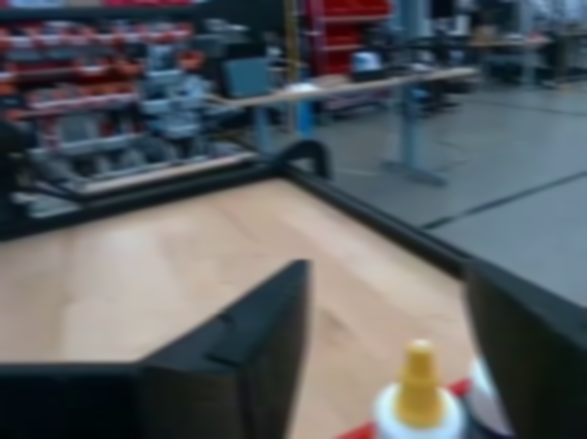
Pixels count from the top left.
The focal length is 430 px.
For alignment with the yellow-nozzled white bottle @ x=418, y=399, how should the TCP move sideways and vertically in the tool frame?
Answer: 0.011 m right, then 0.041 m down.
